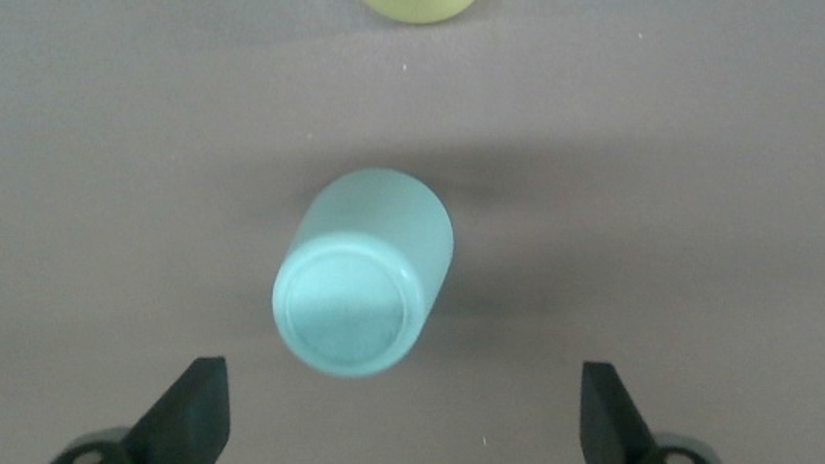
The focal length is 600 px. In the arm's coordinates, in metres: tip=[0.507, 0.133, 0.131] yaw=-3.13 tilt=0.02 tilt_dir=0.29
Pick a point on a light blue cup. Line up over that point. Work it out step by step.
Light blue cup: at (358, 283)
Where the gripper would land: (422, 306)
Offset right in the picture: about -0.022 m
Offset up in the picture: about 0.009 m
Picture right, in the arm's axes = (cos(yaw), sin(yaw)) = (cos(-3.13), sin(-3.13)) = (-1.000, -0.012)
Picture up, in the arm's axes = (-sin(yaw), cos(yaw)) = (0.012, -1.000)
Move = offset right * picture right + offset up * picture up = -0.022 * (-1.000, -0.012) + 0.009 * (0.012, -1.000) = (0.022, -0.009) m
Target = tip + move = (0.507, 0.133) + (0.022, -0.009) = (0.529, 0.124) m
Length of the move = sqrt(0.022^2 + (-0.009)^2) = 0.024 m
Lined up before the move (within 0.02 m)? 0.024 >= 0.02, so no
